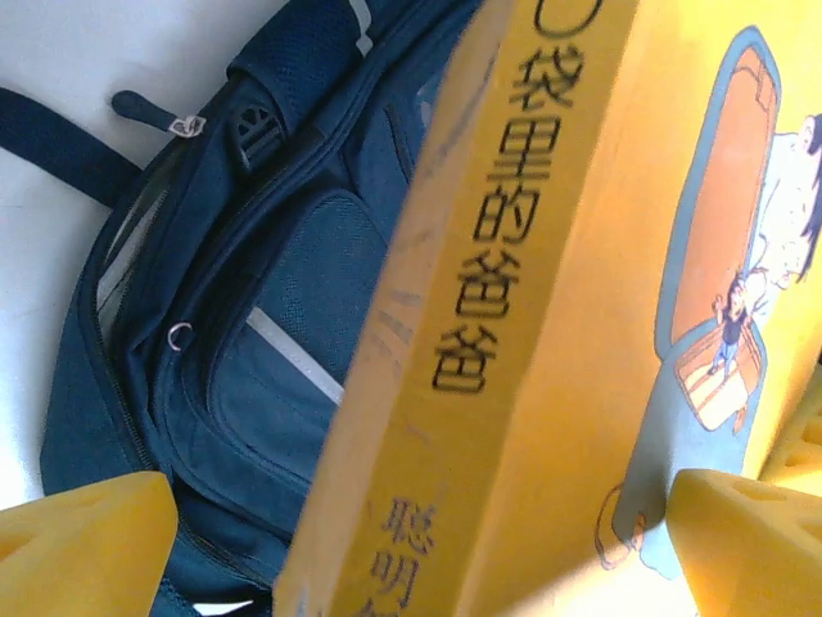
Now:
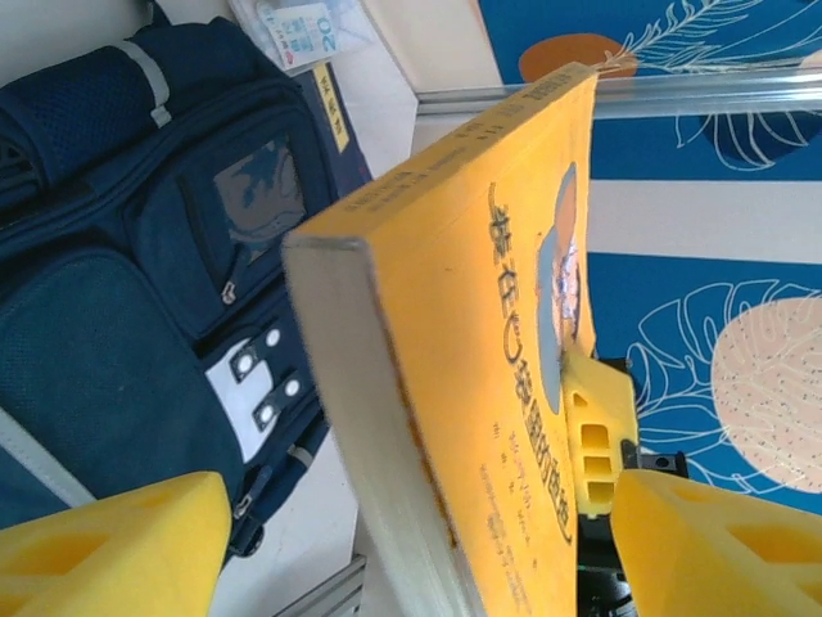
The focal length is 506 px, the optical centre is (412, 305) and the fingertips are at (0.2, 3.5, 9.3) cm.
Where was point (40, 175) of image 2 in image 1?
[282, 129]
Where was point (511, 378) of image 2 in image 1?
out of view
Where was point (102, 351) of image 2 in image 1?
[345, 278]
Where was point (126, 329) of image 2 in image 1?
[359, 256]
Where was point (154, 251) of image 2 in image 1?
[371, 182]
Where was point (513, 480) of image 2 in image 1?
out of view
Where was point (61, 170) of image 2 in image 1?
[296, 120]
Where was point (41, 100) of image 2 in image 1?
[276, 57]
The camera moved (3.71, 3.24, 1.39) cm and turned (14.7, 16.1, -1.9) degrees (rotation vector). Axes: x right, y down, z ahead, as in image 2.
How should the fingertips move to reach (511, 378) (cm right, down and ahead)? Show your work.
In image 1: out of view, so can't triangulate
Depth ≈ 11.2 cm
Right of the camera = (x - centre x) · depth / focal length = (511 - 412) · 11.2 / 506 = 2.2 cm
Down from the camera = (y - centre y) · depth / focal length = (378 - 305) · 11.2 / 506 = 1.6 cm
From the fingertips = (right, down, depth) - fingertips = (2.2, 1.6, 11.2) - (0.2, 3.5, 9.3) = (2.0, -1.9, 1.9) cm
Between the fingers? no
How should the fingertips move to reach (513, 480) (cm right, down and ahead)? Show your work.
In image 1: out of view, so can't triangulate
Depth ≈ 11.1 cm
Right of the camera = (x - centre x) · depth / focal length = (513 - 412) · 11.1 / 506 = 2.2 cm
Down from the camera = (y - centre y) · depth / focal length = (480 - 305) · 11.1 / 506 = 3.8 cm
From the fingertips = (right, down, depth) - fingertips = (2.2, 3.8, 11.1) - (0.2, 3.5, 9.3) = (2.0, 0.3, 1.8) cm
Between the fingers? maybe
